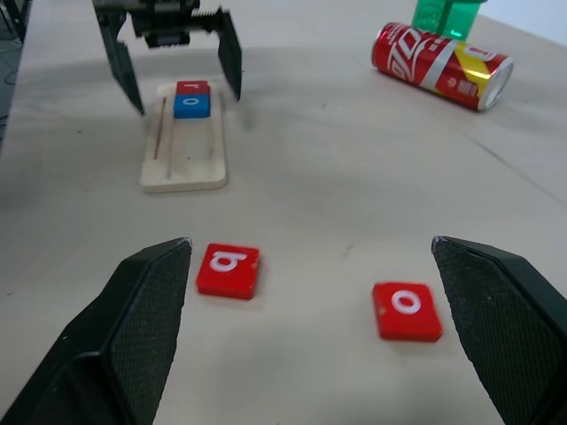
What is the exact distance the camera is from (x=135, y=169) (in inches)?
10.10

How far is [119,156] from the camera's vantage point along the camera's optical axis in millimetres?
267

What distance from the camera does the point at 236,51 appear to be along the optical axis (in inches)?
11.04

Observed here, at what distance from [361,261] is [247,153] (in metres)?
0.127

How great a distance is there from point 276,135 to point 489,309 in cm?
23.8

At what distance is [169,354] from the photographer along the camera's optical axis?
82 mm

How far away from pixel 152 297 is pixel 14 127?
30.6cm

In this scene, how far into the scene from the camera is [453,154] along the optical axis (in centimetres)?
28.4

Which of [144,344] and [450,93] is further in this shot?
[450,93]

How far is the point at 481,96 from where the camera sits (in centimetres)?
33.4

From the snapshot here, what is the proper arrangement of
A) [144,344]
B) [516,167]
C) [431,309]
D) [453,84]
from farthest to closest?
[453,84]
[516,167]
[431,309]
[144,344]

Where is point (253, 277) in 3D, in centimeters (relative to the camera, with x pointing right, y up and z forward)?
(-1.4, -3.4, 18.3)

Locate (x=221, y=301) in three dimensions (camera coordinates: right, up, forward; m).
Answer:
(-0.030, -0.045, 0.177)

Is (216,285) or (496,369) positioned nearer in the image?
(496,369)

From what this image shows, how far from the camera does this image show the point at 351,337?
0.165 meters

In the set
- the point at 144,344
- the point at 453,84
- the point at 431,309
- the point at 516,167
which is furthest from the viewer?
the point at 453,84

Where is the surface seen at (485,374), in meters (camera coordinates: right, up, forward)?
(0.046, -0.036, 0.077)

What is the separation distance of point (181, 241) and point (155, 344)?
0.094ft

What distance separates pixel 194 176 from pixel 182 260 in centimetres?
15.9

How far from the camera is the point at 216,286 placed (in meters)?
0.178

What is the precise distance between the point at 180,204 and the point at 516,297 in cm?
19.9

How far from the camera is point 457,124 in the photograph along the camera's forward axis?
32.0 cm

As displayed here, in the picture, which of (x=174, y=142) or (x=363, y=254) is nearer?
(x=363, y=254)
